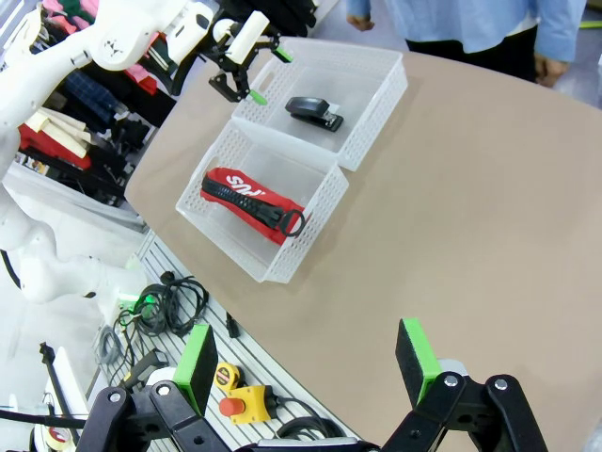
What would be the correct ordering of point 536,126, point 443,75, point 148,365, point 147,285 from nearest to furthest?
point 536,126 → point 443,75 → point 148,365 → point 147,285

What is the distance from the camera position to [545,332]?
33.2 cm

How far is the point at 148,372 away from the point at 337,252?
0.637 metres

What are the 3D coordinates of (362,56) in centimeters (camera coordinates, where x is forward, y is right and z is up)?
(55.5, 11.0, 31.7)

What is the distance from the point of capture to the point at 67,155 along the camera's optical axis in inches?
64.55

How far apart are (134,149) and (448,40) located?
273.7 centimetres

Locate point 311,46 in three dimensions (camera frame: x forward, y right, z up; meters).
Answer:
(0.619, 0.021, 0.375)

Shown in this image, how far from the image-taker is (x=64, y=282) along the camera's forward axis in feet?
2.313

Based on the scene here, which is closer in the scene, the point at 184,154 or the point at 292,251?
the point at 292,251

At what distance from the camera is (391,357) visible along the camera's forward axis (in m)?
0.427

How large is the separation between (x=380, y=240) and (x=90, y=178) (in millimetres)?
2078

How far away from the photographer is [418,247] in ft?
1.500

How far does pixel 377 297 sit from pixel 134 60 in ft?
1.630

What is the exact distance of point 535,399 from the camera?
311 mm

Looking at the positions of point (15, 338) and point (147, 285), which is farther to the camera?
point (15, 338)

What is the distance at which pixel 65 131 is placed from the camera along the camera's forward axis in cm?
149.2

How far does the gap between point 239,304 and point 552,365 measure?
1.631 feet

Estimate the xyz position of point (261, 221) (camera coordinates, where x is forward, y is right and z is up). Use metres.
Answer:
(0.514, -0.061, 0.017)

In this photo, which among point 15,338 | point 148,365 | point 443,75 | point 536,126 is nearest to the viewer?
point 536,126

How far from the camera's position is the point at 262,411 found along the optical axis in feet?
1.943

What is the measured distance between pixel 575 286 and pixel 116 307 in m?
1.029

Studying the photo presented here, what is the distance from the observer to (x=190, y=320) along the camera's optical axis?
0.813m

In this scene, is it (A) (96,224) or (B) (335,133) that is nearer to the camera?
(B) (335,133)
